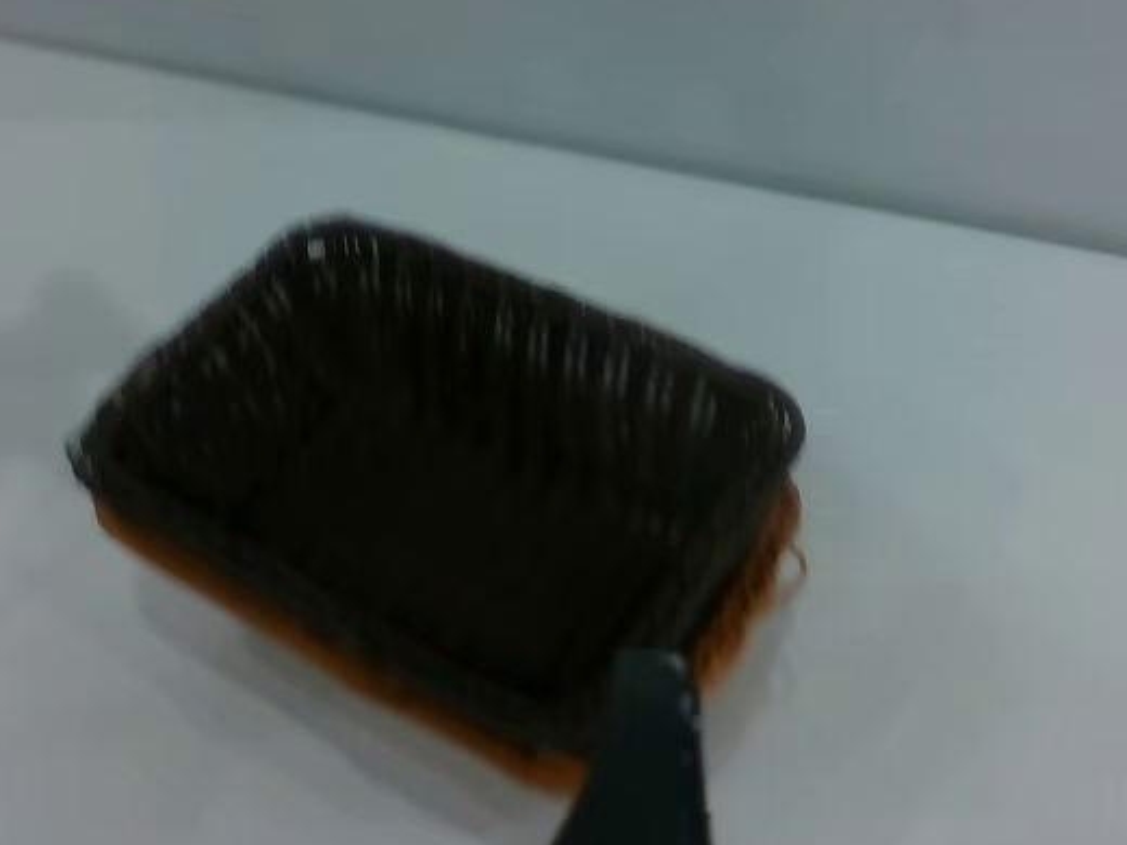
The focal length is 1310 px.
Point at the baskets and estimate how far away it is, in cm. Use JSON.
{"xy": [430, 477], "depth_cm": 70.2}
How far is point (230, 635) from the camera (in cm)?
67.9
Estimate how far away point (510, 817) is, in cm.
60.6
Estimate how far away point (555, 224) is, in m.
0.867
